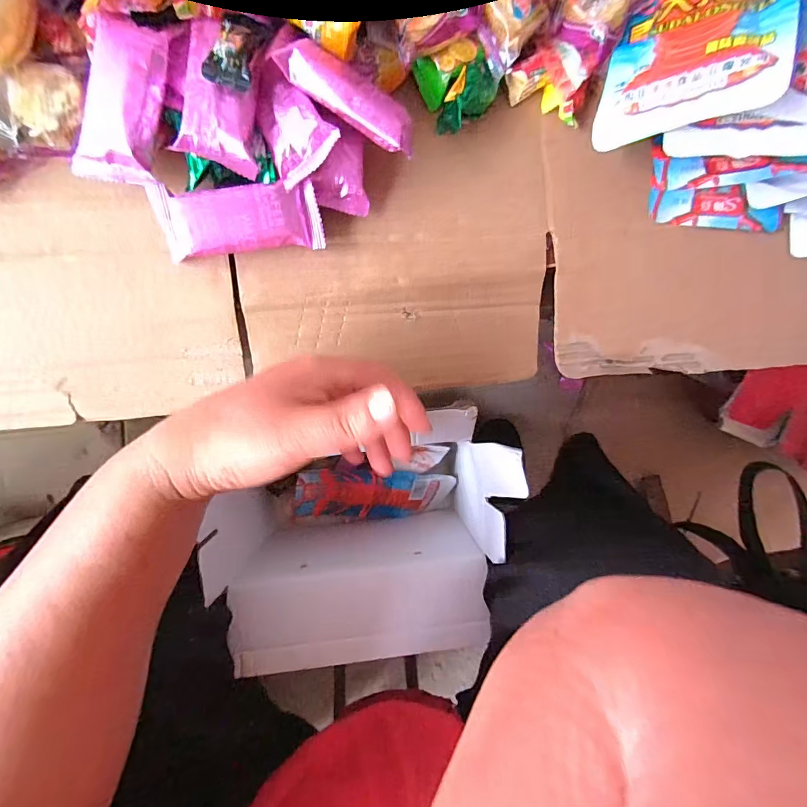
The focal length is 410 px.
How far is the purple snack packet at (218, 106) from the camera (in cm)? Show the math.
Edge pixels: (218, 20), (196, 155)
Physical size ~ 7.7 cm
Size in the image = sqrt((218 - 196)**2 + (155 - 20)**2) = 137 px
Distance from the camera = focal length * physical size / size in the image = 410 * 7.7 / 137 = 23.0 cm
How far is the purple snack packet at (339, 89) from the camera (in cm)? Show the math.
Edge pixels: (270, 50), (410, 149)
Physical size ~ 10.0 cm
Size in the image = sqrt((410 - 270)**2 + (149 - 50)**2) = 171 px
Distance from the camera = focal length * physical size / size in the image = 410 * 10.0 / 171 = 24.0 cm
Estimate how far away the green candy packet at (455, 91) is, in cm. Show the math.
Edge pixels: (418, 57), (455, 133)
Physical size ~ 5.7 cm
Size in the image = sqrt((455 - 418)**2 + (133 - 57)**2) = 85 px
Distance from the camera = focal length * physical size / size in the image = 410 * 5.7 / 85 = 27.5 cm
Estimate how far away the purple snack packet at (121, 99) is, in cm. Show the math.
Edge pixels: (132, 22), (107, 182)
Physical size ~ 9.2 cm
Size in the image = sqrt((132 - 107)**2 + (182 - 22)**2) = 162 px
Distance from the camera = focal length * physical size / size in the image = 410 * 9.2 / 162 = 23.3 cm
